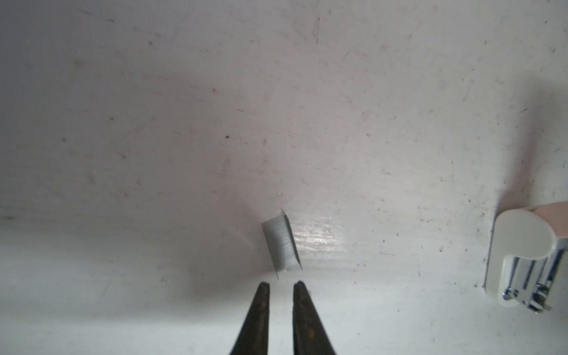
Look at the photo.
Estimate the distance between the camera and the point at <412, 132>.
10.7 cm
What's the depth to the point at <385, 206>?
11.3 cm
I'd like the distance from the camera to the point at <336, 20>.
8.9 cm
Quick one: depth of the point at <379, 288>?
12.4 cm
